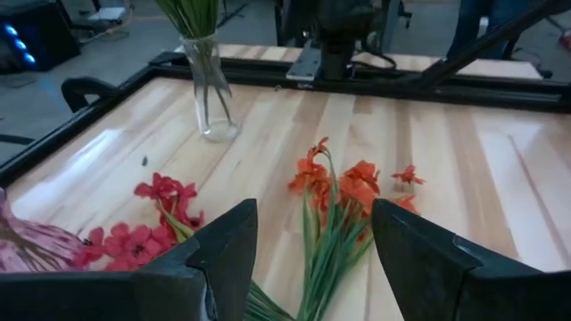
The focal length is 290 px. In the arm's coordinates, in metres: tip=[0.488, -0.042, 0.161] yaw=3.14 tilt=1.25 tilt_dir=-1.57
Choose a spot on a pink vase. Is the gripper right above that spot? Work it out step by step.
Pink vase: at (40, 248)
Spot straight below the gripper: below the image
Gap right in the image ≈ -0.205 m
Gap up in the image ≈ 0.058 m
Image right, in the arm's axes = (cos(yaw), sin(yaw)) = (cos(3.14), sin(3.14)) = (-1.000, 0.002)
Image up, in the arm's axes = (-sin(yaw), cos(yaw)) = (-0.002, -1.000)
Move = gap right * image right + gap up * image up = -0.205 * (-1.000, 0.002) + 0.058 * (-0.002, -1.000) = (0.205, -0.058) m
Goal = tip + move = (0.488, -0.042) + (0.205, -0.058) = (0.693, -0.100) m
Length of the move = sqrt(0.205^2 + (-0.058)^2) = 0.213 m
Lined up (within 0.02 m)? 0.213 >= 0.02, so no
